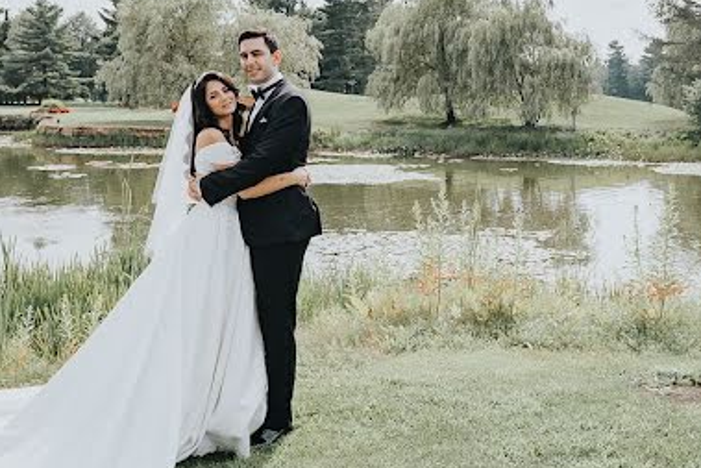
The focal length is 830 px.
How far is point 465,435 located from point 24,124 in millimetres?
42965

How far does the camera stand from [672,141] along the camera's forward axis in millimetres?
32415

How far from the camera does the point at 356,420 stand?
16.3 ft

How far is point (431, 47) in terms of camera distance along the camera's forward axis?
3615 centimetres

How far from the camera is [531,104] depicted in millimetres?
32467

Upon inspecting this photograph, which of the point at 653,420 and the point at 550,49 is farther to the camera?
the point at 550,49

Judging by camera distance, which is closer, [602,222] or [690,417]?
[690,417]

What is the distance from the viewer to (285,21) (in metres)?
41.7

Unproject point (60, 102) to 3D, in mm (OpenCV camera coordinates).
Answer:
(-20714, -9385, 56914)

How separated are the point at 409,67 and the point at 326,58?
89.7 ft

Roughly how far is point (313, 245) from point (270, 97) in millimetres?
8615

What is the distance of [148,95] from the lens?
38315 mm

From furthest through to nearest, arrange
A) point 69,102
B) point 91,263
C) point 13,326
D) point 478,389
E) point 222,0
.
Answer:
point 69,102, point 222,0, point 91,263, point 13,326, point 478,389

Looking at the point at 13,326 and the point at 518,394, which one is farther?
the point at 13,326

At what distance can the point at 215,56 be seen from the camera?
3896 cm

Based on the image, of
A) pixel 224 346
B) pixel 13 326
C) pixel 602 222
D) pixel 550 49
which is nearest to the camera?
pixel 224 346

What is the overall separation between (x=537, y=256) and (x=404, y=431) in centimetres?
878

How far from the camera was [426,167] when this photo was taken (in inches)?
1108

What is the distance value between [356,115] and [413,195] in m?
23.3

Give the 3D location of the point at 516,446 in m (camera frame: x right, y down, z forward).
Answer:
(0.87, 1.11, 4.53)

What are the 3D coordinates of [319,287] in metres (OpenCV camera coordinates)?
(-0.37, 0.58, 9.19)

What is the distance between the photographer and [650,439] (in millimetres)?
4643

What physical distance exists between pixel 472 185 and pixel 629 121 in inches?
774
